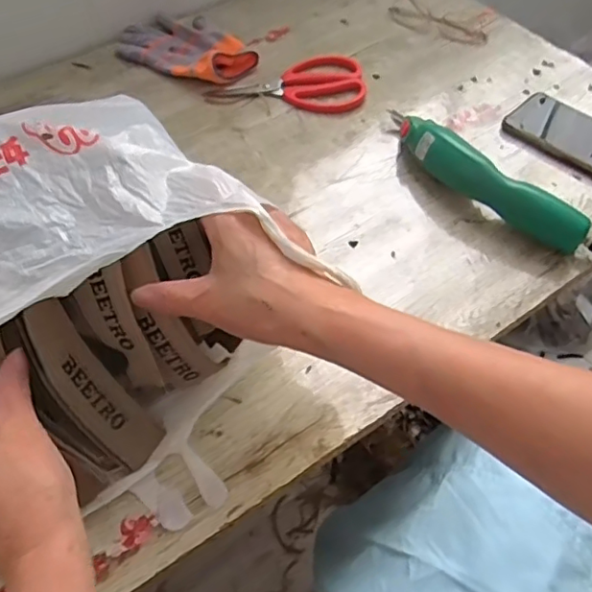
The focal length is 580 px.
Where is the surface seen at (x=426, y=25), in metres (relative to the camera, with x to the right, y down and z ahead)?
(0.177, -0.367, 0.777)

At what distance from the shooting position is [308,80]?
692mm

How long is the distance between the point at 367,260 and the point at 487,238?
4.79 inches

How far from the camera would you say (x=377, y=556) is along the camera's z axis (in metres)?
0.456

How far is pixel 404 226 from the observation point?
0.560m

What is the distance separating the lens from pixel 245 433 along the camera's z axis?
17.16 inches

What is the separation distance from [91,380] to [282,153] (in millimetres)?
341

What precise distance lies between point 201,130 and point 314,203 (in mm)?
179

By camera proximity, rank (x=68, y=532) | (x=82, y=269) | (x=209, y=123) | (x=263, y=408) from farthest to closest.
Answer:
(x=209, y=123), (x=263, y=408), (x=82, y=269), (x=68, y=532)

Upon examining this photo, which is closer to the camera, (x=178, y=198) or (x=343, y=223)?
(x=178, y=198)

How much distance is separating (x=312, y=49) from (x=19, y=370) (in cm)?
57.7

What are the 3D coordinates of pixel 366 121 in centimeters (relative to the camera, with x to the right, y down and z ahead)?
(8.1, -20.1, 66.1)

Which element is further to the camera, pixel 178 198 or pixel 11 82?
pixel 11 82

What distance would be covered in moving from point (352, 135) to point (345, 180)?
0.079 m

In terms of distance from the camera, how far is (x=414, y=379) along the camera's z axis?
29.2cm

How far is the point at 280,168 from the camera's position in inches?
24.21

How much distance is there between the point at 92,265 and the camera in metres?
0.343

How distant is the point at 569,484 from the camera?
27.4 centimetres

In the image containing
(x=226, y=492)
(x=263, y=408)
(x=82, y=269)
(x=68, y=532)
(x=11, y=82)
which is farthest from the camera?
(x=11, y=82)

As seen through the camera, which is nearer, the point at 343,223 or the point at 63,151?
the point at 63,151

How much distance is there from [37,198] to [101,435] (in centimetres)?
16.1

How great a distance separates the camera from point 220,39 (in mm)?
737

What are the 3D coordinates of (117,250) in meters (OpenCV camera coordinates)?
(-0.107, -0.027, 0.347)
